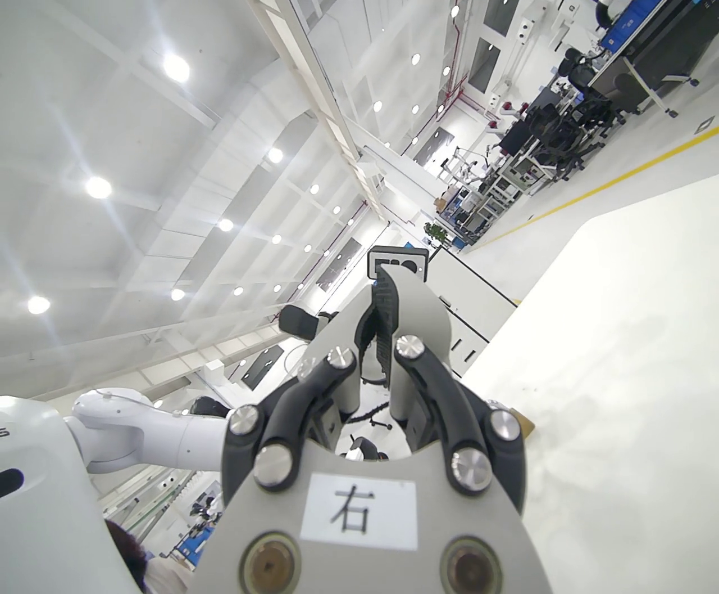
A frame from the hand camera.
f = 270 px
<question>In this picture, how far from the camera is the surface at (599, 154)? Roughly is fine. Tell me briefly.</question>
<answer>Estimated at 3.2 meters.</answer>
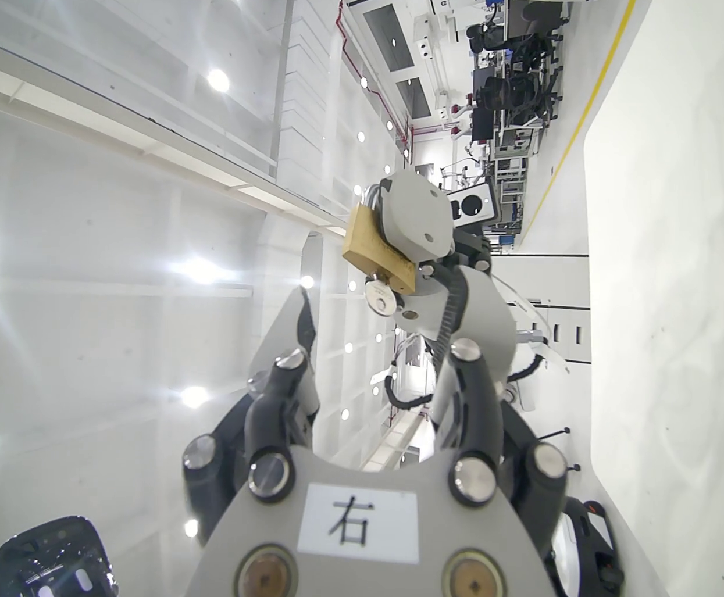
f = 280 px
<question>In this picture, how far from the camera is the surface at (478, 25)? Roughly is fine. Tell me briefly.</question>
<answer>Estimated at 3.3 meters.</answer>
